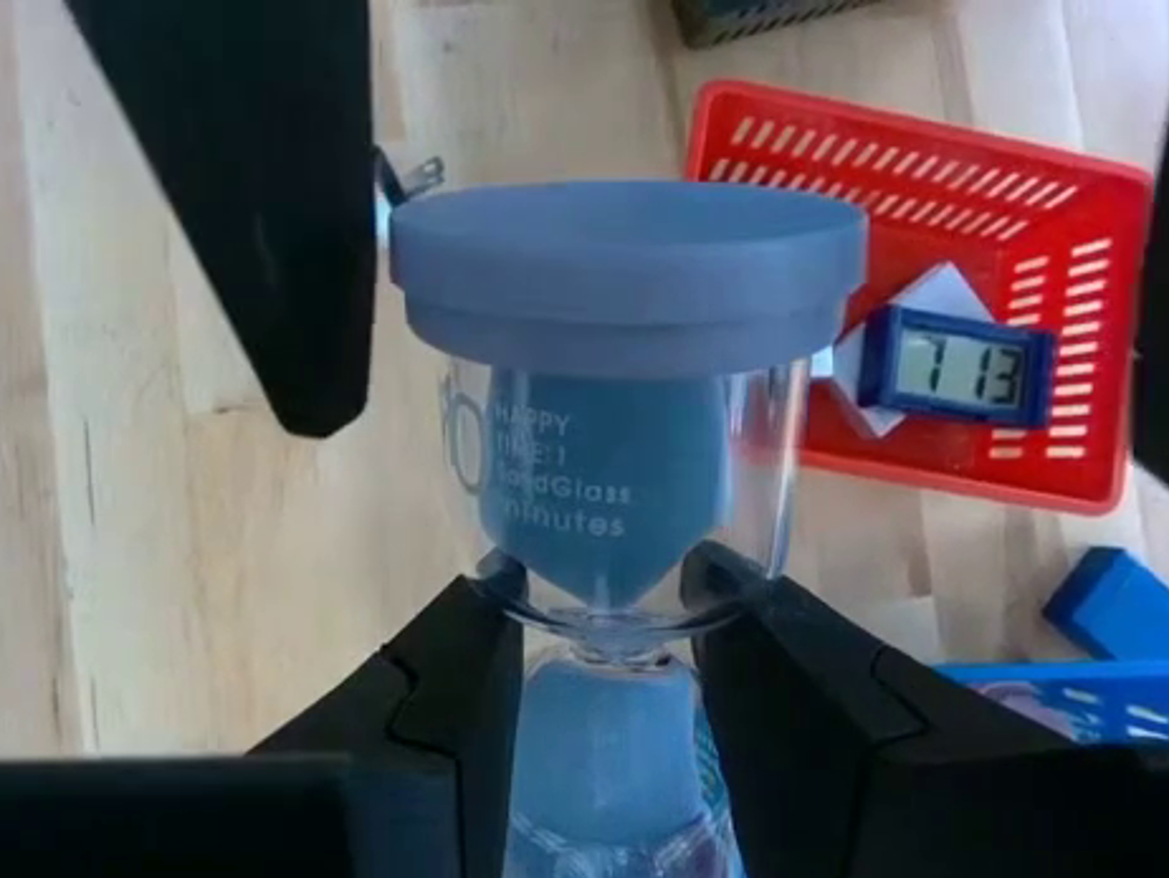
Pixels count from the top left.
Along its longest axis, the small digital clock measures 6.4 centimetres.
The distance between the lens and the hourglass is 7.2 centimetres.
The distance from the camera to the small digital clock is 28.0 centimetres.
